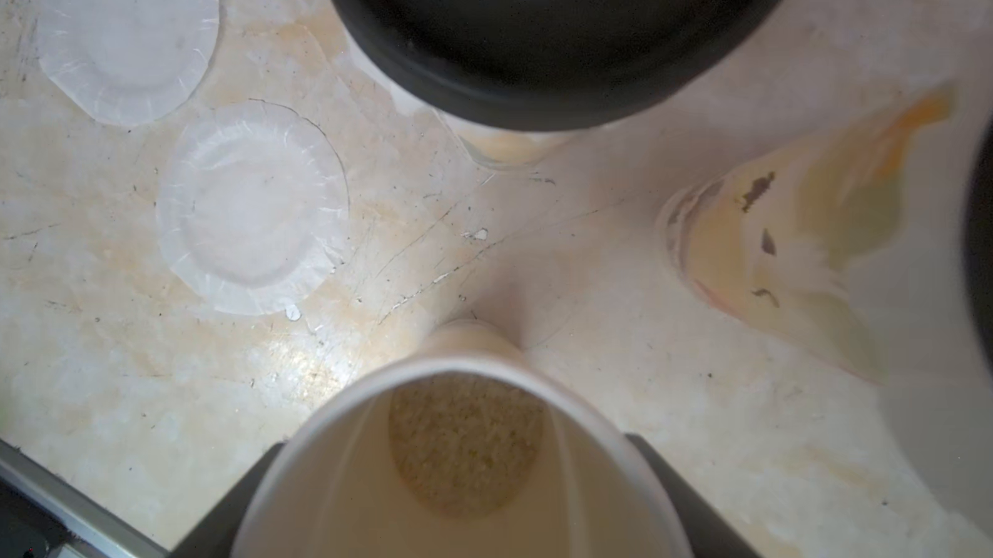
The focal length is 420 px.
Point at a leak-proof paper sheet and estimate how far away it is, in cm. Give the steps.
Pixel: (253, 209)
Endpoints: (157, 199), (348, 216)
Apparent span = √((348 - 157)² + (216 - 199)²) = 192 px
Real span ≈ 11.9 cm
Distance = focal length · real span / apparent span = 420 · 11.9 / 192 = 26.0 cm
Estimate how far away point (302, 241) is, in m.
0.25
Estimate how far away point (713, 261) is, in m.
0.17
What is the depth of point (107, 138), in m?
0.26
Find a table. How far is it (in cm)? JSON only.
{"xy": [41, 323], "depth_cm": 25.7}
